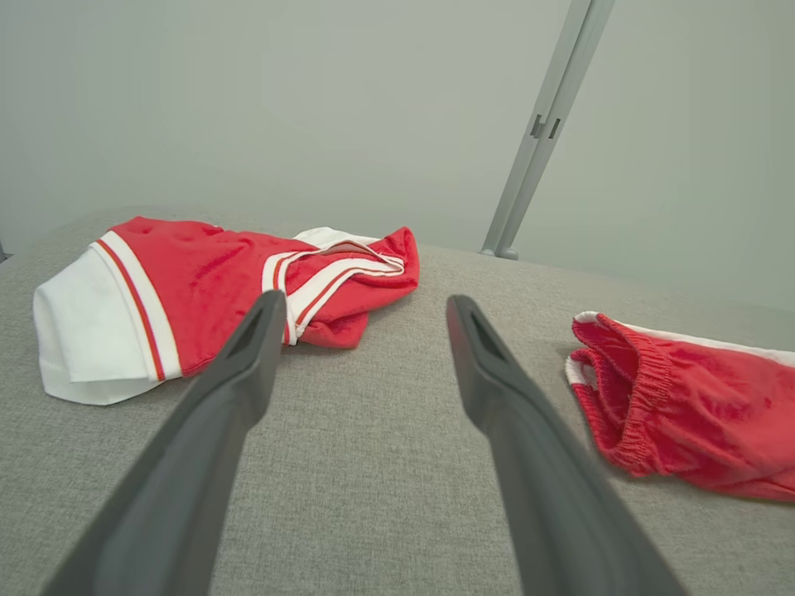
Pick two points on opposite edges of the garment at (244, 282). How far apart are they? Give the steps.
Real size ≈ 28.9 cm
Edge pixels: (37, 330), (415, 243)
Size in the image = √((415 − 37)² + (330 − 243)²) = 388 px
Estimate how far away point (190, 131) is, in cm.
66.4
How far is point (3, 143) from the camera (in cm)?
66.3
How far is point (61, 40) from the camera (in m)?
0.59
